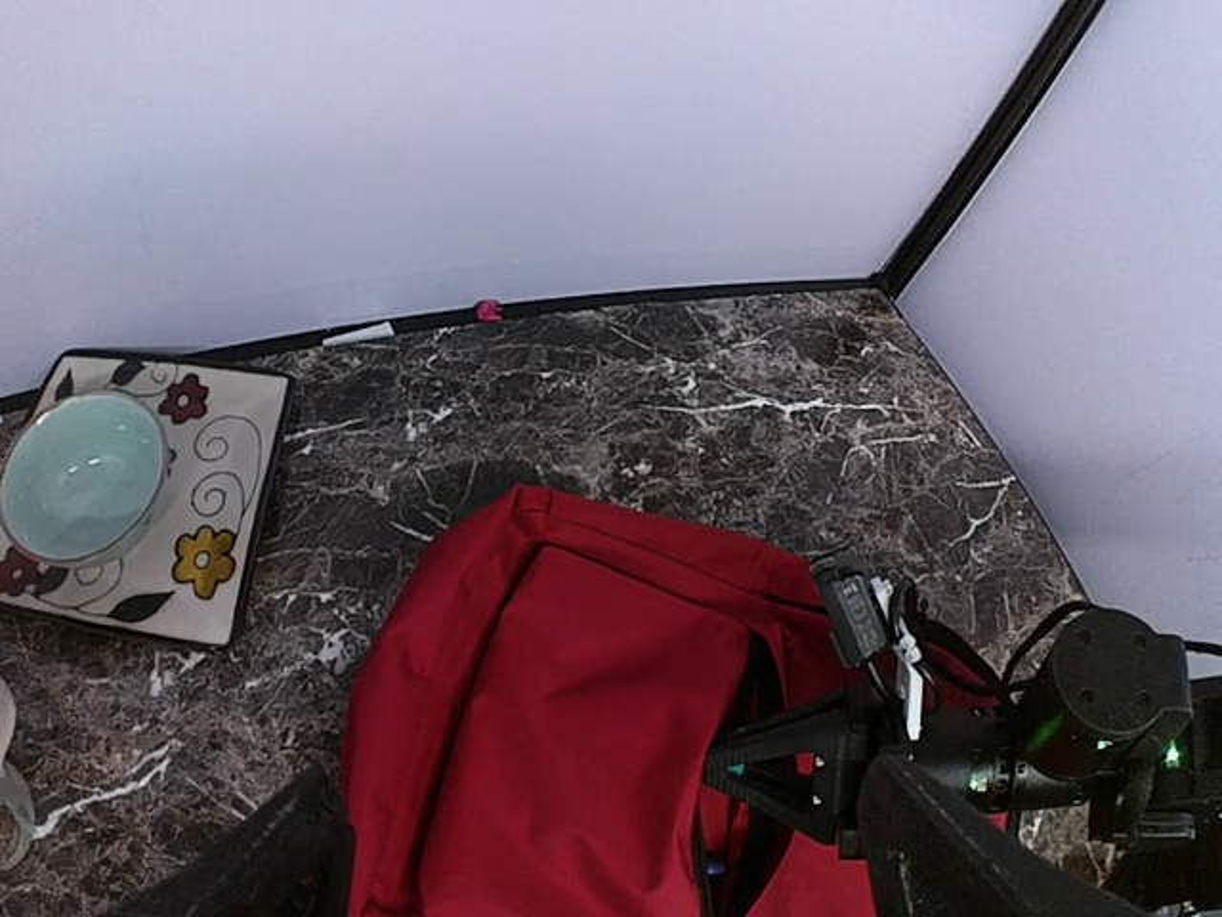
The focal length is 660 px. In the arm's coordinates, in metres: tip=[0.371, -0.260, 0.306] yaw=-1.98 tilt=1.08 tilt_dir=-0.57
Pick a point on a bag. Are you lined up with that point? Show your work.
Bag: at (562, 660)
Going straight down, the gripper lands at: (467, 852)
Offset right in the picture ≈ 0.048 m
Offset up in the picture ≈ 0.112 m
Picture right, in the arm's axes = (cos(yaw), sin(yaw)) = (cos(-1.98), sin(-1.98)) = (-0.398, -0.917)
Picture up, in the arm's axes = (-sin(yaw), cos(yaw)) = (0.917, -0.398)
Move = offset right × picture right + offset up × picture up = 0.048 × (-0.398, -0.917) + 0.112 × (0.917, -0.398) = (0.084, -0.089) m
New position = tip + move = (0.371, -0.260) + (0.084, -0.089) = (0.455, -0.349) m
Length of the move = √(0.084² + (-0.089)²) = 0.122 m
Lined up (within 0.02 m)? 0.122 ≥ 0.02, so no
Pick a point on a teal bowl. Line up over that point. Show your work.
Teal bowl: at (83, 478)
Going straight down, the gripper lands at: (467, 852)
Offset right in the picture ≈ -0.270 m
Offset up in the picture ≈ 0.175 m
Picture right, in the arm's axes = (cos(yaw), sin(yaw)) = (cos(-1.98), sin(-1.98)) = (-0.398, -0.917)
Picture up, in the arm's axes = (-sin(yaw), cos(yaw)) = (0.917, -0.398)
Move = offset right × picture right + offset up × picture up = -0.270 × (-0.398, -0.917) + 0.175 × (0.917, -0.398) = (0.268, 0.178) m
New position = tip + move = (0.371, -0.260) + (0.268, 0.178) = (0.639, -0.082) m
Length of the move = √(0.268² + 0.178²) = 0.322 m
Lined up already (within 0.02 m)? 0.322 ≥ 0.02, so no
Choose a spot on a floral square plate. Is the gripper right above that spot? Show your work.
Floral square plate: at (180, 587)
Going straight down, the gripper lands at: (467, 852)
Offset right in the picture ≈ -0.190 m
Offset up in the picture ≈ 0.131 m
Picture right, in the arm's axes = (cos(yaw), sin(yaw)) = (cos(-1.98), sin(-1.98)) = (-0.398, -0.917)
Picture up, in the arm's axes = (-sin(yaw), cos(yaw)) = (0.917, -0.398)
Move = offset right × picture right + offset up × picture up = -0.190 × (-0.398, -0.917) + 0.131 × (0.917, -0.398) = (0.196, 0.122) m
New position = tip + move = (0.371, -0.260) + (0.196, 0.122) = (0.567, -0.138) m
Length of the move = √(0.196² + 0.122²) = 0.231 m
Lined up (within 0.02 m)? 0.231 ≥ 0.02, so no
